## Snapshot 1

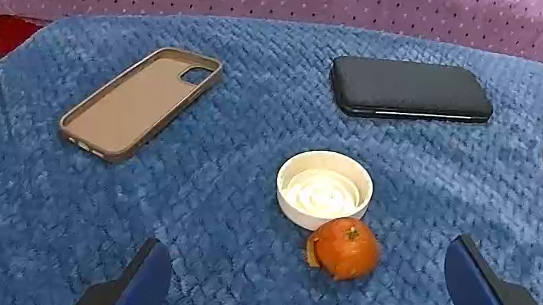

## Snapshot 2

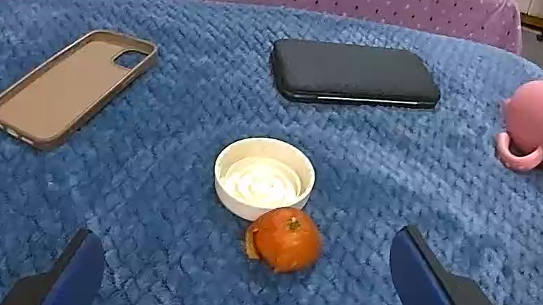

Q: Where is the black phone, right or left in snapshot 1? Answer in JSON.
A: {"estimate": "right"}
